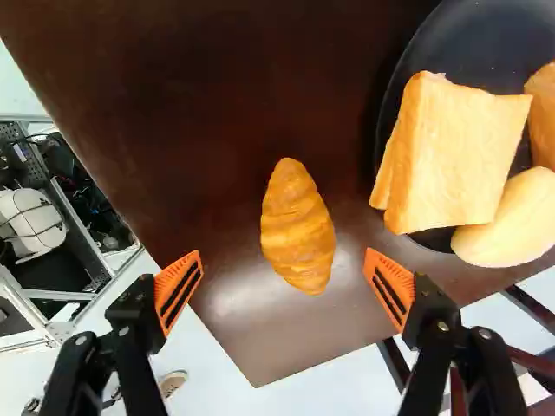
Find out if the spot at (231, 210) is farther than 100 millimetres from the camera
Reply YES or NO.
YES
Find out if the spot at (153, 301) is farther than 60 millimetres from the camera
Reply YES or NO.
YES
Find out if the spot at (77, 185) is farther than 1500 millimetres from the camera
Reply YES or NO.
NO
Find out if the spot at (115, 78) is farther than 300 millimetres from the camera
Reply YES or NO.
NO
